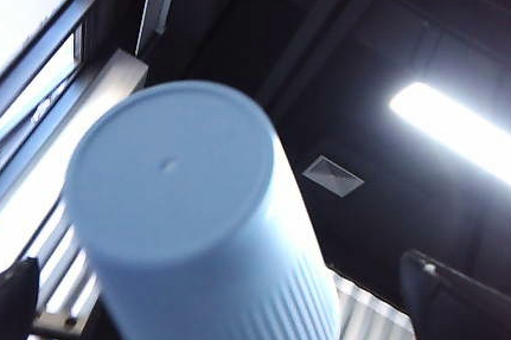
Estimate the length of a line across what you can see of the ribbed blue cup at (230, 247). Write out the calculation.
Actual span ~ 6.2 cm
Edges: (105, 300), (307, 216)
Apparent span = sqrt((307 - 105)**2 + (300 - 216)**2) = 219 px
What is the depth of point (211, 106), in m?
0.155
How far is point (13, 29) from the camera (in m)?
1.618
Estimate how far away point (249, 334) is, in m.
0.145
